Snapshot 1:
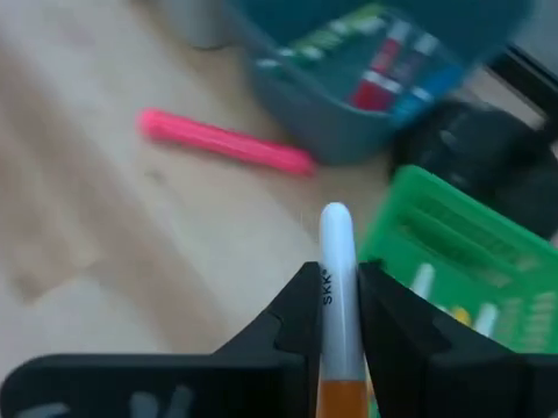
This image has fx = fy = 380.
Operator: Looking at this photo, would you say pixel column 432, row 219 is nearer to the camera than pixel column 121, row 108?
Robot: yes
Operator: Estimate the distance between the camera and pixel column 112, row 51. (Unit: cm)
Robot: 30.5 cm
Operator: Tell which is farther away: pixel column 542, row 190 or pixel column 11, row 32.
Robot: pixel column 11, row 32
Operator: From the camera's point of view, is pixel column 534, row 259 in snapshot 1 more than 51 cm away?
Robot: no
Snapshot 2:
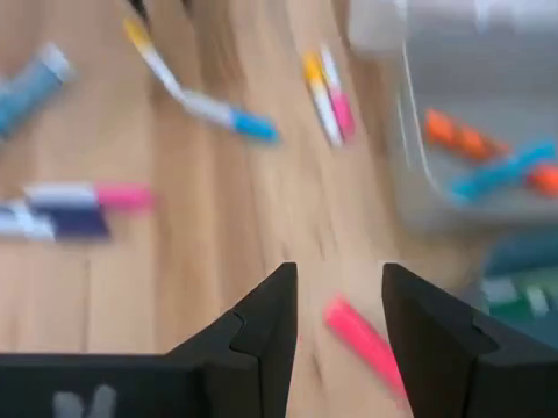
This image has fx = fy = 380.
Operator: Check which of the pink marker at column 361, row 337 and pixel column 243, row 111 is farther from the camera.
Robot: pixel column 243, row 111
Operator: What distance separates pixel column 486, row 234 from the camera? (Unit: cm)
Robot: 27.2 cm
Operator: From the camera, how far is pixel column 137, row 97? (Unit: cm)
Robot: 32.0 cm
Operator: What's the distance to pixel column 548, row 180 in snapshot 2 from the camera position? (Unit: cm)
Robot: 27.6 cm
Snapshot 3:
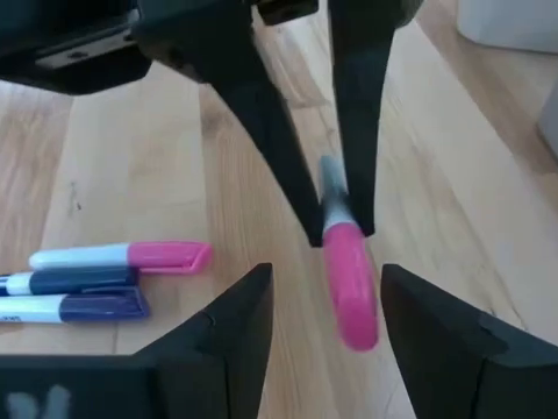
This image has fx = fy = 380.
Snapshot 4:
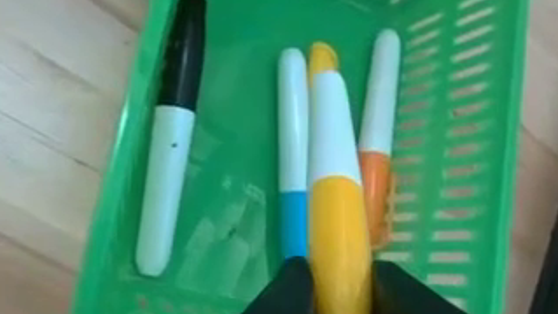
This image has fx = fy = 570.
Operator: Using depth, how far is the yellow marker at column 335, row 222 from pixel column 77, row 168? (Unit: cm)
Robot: 9.7 cm
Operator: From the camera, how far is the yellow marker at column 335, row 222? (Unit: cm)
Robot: 10.7 cm
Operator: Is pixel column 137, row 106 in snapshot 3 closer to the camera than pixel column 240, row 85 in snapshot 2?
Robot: yes
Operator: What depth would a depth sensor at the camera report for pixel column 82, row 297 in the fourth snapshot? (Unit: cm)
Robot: 11.7 cm
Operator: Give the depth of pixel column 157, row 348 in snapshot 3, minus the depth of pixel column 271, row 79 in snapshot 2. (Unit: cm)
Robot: -26.6 cm
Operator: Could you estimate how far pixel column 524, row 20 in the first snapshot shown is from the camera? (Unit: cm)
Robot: 24.4 cm
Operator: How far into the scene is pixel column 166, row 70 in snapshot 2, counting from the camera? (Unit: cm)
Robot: 32.8 cm
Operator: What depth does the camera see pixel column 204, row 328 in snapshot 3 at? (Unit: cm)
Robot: 6.8 cm
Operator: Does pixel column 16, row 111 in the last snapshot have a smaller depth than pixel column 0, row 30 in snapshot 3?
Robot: no
